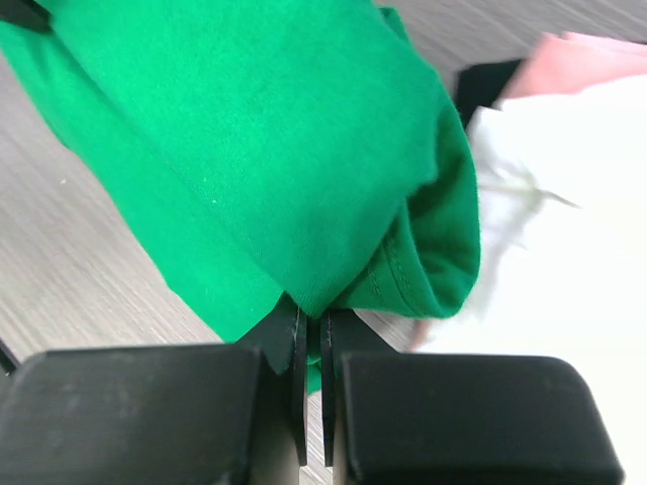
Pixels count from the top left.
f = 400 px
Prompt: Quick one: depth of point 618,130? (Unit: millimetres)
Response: about 179 mm

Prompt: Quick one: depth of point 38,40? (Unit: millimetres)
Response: about 184 mm

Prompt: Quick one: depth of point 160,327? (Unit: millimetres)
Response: about 352 mm

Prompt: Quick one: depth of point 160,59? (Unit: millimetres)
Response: about 142 mm

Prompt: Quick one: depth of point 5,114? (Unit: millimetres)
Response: about 404 mm

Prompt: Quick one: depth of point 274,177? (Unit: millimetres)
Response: about 123 mm

